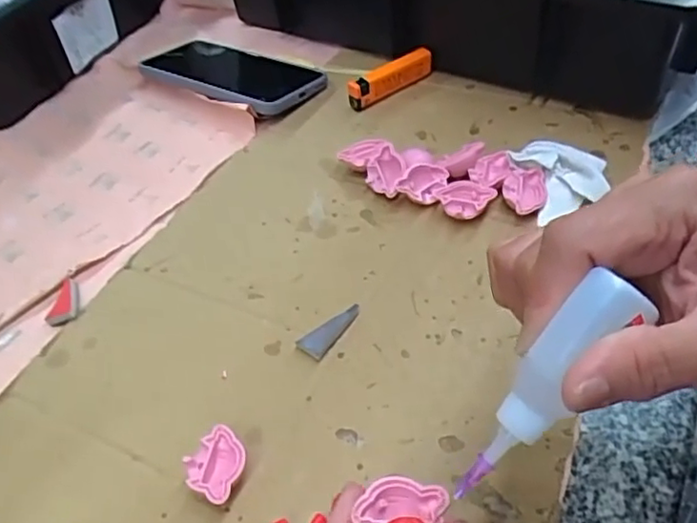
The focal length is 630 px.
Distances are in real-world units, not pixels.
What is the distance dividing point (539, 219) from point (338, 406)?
188 millimetres

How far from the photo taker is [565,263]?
0.201 metres

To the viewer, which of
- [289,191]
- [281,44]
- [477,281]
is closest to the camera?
[477,281]

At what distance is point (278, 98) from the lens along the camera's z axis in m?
0.483

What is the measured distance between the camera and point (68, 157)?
49.7cm

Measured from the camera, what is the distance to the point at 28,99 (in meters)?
0.551

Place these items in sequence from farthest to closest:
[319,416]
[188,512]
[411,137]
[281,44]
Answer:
[281,44], [411,137], [319,416], [188,512]

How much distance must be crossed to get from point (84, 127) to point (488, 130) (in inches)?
12.96

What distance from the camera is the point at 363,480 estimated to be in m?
0.299

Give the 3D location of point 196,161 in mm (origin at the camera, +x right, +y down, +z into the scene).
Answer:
(-114, -75, 475)

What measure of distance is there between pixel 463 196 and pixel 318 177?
107mm

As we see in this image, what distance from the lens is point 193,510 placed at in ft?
0.959

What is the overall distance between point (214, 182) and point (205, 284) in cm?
9.3

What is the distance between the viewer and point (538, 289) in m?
0.206

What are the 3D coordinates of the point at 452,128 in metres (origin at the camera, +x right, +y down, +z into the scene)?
(0.080, -0.102, 0.484)

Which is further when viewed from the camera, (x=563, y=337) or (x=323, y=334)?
(x=323, y=334)

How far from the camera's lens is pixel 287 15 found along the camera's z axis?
0.638m

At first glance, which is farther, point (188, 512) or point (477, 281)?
point (477, 281)

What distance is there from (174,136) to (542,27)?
292 mm

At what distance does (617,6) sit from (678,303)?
0.278 metres

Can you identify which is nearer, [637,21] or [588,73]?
[637,21]

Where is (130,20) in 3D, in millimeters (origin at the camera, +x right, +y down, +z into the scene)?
(-211, -232, 608)

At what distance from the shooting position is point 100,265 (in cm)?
40.9
